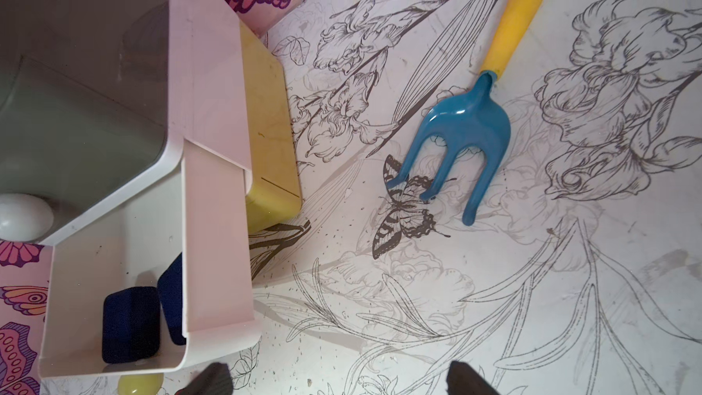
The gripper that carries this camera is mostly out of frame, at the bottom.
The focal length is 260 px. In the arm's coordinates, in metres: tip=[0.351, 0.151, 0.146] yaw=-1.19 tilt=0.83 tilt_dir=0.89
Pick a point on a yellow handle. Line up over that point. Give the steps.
Yellow handle: at (498, 46)
Where the gripper would land: (418, 335)
Gap right in the image ≈ 0.080 m
Gap up in the image ≈ 0.205 m
Image right, in the arm's axes = (cos(yaw), sin(yaw)) = (cos(-1.19), sin(-1.19)) = (0.372, -0.928)
Image up, in the arm's axes = (-sin(yaw), cos(yaw)) = (0.928, 0.372)
Move = gap right × image right + gap up × image up = 0.080 × (0.372, -0.928) + 0.205 × (0.928, 0.372) = (0.220, 0.002) m
New position = tip + move = (0.351, 0.151) + (0.220, 0.002) = (0.571, 0.153) m
Distance to move = √(0.220² + 0.002²) = 0.220 m
Lined up already (within 0.02 m)? 0.220 ≥ 0.02, so no
